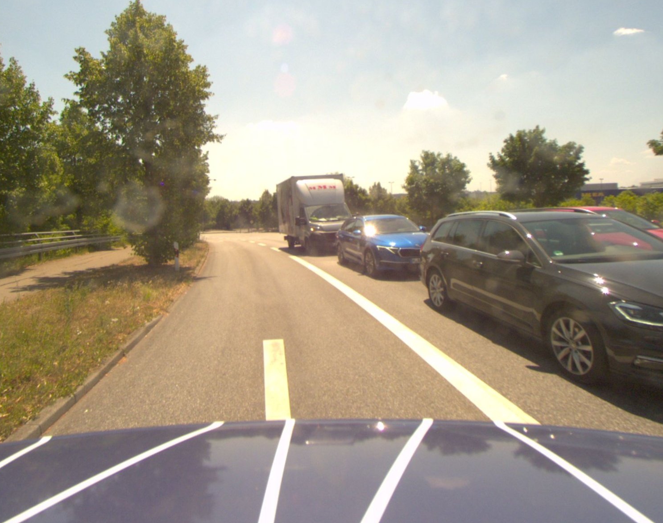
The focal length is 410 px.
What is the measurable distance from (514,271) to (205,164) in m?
21.4

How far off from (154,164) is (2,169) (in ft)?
14.5

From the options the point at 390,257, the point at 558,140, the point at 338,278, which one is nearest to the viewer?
the point at 390,257

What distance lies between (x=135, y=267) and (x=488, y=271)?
11.6 m

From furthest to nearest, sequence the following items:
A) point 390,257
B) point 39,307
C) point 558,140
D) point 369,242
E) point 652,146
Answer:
point 558,140 → point 652,146 → point 369,242 → point 390,257 → point 39,307

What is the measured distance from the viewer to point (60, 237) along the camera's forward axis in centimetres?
1661

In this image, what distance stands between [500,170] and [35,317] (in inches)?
1416

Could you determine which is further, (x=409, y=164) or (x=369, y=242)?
(x=409, y=164)

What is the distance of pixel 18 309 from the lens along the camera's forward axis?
6.46 m

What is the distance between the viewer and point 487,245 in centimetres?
527

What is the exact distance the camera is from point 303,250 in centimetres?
1959

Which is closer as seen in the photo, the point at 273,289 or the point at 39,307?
the point at 39,307

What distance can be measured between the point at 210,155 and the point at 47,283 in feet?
47.4

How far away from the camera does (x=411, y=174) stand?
1815 inches

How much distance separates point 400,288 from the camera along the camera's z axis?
29.6 ft

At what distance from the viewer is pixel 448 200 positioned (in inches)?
1690

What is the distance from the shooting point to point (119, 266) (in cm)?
1411

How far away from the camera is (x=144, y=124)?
10.6 meters

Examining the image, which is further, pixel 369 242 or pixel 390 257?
pixel 369 242

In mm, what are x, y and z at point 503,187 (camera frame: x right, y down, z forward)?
(14847, -6591, 36729)

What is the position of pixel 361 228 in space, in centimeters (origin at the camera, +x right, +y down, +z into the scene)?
(72, -88, 1070)

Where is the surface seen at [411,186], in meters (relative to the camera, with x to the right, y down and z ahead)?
(8.57, -8.40, 45.15)

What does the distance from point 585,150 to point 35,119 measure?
37.1 metres
